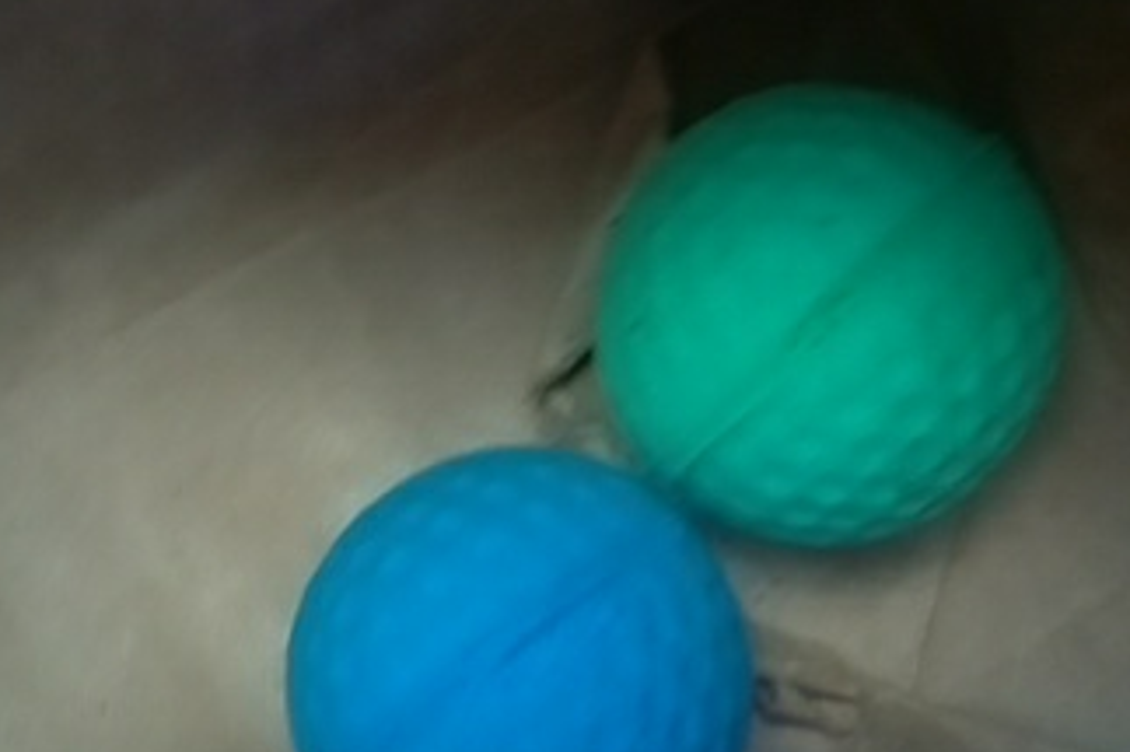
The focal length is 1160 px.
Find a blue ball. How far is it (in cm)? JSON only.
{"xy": [516, 648], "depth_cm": 8.8}
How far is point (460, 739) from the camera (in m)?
0.09
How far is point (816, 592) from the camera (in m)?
0.12
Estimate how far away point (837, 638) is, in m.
0.12
